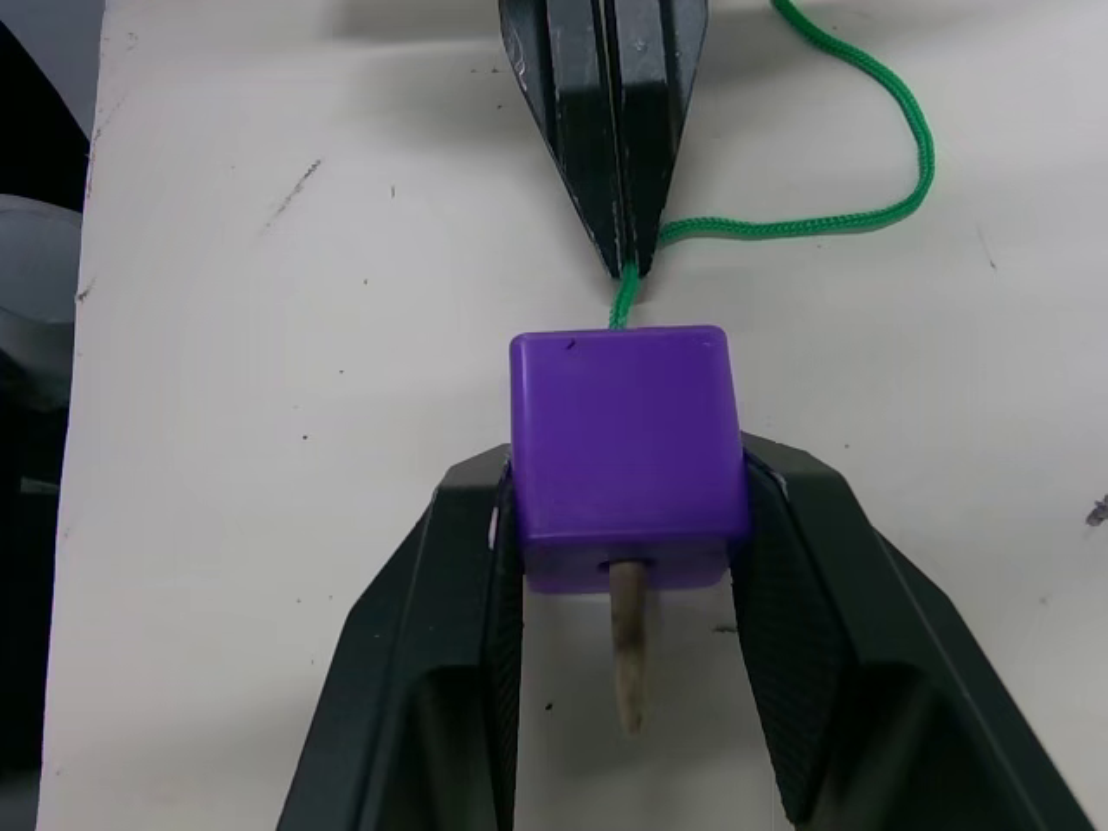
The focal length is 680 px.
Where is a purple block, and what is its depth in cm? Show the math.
Position in the image: (625, 419)
Endpoints: (512, 464), (741, 455)
Span in pixels = sqrt((741 - 512)**2 + (464 - 455)**2) = 229 px
Actual span ~ 2.7 cm
Depth = focal length * actual span / span in pixels = 680 * 2.7 / 229 = 8.0 cm
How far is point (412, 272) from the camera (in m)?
0.13
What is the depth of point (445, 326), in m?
0.12
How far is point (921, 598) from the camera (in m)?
0.06
